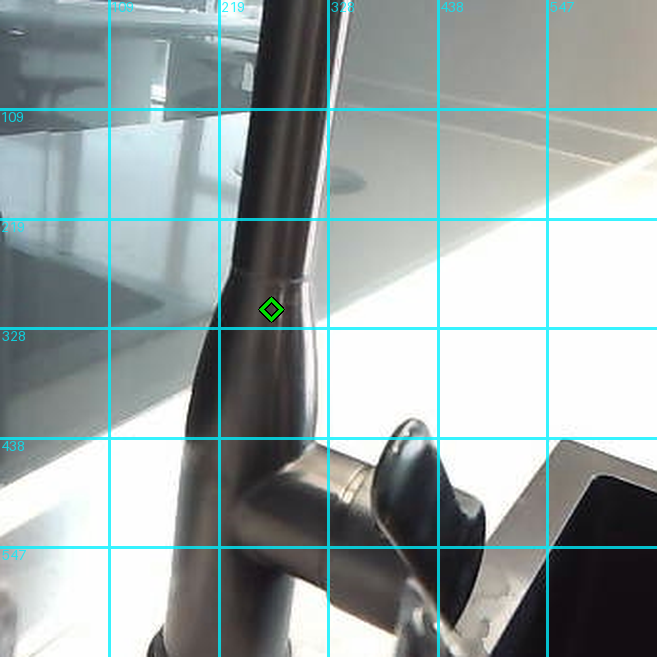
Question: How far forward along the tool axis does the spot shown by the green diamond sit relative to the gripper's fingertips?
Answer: 0.147 meters

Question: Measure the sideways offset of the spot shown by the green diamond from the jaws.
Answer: right: 0.003 meters

